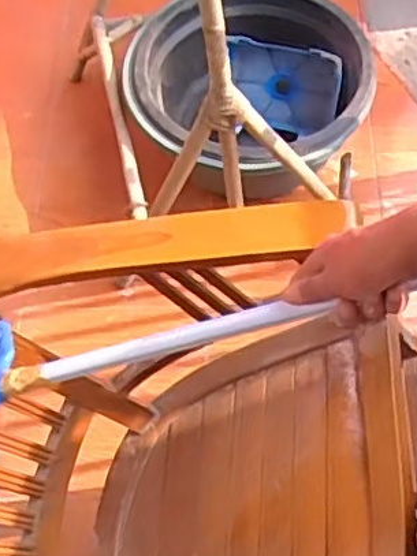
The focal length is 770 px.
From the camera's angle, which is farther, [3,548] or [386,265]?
[3,548]

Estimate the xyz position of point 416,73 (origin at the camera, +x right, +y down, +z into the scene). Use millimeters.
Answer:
(595, -588, 2140)

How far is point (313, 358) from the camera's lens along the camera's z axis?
106.6cm

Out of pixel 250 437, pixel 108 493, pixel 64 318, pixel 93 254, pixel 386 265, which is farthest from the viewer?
pixel 64 318

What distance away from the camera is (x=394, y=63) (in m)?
2.128

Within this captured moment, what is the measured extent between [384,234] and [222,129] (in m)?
0.869

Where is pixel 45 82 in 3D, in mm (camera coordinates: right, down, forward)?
(-459, -560, 2255)

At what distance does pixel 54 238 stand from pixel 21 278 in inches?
2.53

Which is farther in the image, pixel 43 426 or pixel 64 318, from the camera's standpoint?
pixel 64 318

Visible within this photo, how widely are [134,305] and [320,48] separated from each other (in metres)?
0.735

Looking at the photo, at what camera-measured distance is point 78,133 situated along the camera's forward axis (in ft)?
7.237

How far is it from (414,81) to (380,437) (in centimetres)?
140.2

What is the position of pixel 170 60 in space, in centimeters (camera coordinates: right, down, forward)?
(-9.0, -53.1, 188.8)

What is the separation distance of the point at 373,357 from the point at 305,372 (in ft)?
0.324

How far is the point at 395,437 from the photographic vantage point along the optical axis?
100.2cm

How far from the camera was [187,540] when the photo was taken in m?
1.048

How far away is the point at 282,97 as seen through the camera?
196.4 centimetres

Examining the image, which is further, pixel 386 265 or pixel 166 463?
pixel 166 463

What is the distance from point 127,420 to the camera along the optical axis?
3.768ft

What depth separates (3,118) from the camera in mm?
2120

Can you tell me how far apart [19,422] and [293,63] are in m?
1.171

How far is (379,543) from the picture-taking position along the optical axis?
0.927 meters

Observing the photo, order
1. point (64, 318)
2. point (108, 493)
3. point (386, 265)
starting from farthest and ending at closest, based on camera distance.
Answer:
1. point (64, 318)
2. point (108, 493)
3. point (386, 265)
